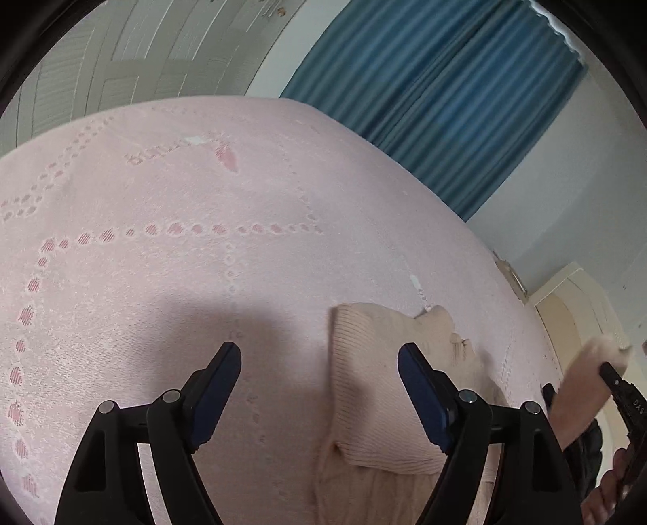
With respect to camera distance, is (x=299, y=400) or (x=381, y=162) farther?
(x=381, y=162)

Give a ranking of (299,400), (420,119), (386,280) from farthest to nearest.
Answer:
(420,119) > (386,280) > (299,400)

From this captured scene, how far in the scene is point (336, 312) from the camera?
249 millimetres

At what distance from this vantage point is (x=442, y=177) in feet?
5.656

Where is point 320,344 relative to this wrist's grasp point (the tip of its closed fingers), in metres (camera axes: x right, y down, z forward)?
(0.000, 0.023, 0.089)

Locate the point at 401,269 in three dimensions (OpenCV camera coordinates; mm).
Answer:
(138, -18, 407)

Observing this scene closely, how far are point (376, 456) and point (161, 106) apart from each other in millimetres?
686

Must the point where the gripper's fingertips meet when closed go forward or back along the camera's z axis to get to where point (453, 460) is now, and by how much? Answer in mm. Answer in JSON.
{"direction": "back", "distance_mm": 86}

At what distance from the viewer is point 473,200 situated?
174.3 cm

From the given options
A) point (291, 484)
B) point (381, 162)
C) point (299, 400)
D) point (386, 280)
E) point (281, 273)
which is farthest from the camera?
point (381, 162)

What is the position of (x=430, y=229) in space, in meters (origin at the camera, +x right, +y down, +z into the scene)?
(0.334, -0.155, 0.695)

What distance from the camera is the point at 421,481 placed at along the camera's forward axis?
0.160m

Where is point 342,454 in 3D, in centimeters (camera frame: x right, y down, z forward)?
(1.7, 13.2, 15.5)

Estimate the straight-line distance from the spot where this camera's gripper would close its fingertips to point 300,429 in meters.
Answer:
0.080

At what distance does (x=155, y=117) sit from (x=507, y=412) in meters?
0.586

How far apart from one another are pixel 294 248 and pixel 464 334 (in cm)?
34.7

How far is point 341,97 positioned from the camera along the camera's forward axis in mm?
1538

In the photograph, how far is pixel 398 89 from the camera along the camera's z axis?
4.580 feet

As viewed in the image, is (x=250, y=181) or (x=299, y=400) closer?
(x=299, y=400)

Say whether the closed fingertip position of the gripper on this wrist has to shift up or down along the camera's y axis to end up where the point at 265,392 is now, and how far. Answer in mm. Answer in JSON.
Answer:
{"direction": "down", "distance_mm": 46}

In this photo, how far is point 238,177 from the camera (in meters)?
0.323

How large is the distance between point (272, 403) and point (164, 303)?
109 mm

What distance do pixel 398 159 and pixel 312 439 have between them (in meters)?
1.992

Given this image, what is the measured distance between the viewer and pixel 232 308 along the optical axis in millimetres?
194

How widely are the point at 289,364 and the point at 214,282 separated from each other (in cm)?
9.3

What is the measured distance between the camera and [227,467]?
0.115 metres

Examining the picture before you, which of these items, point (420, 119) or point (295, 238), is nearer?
point (295, 238)
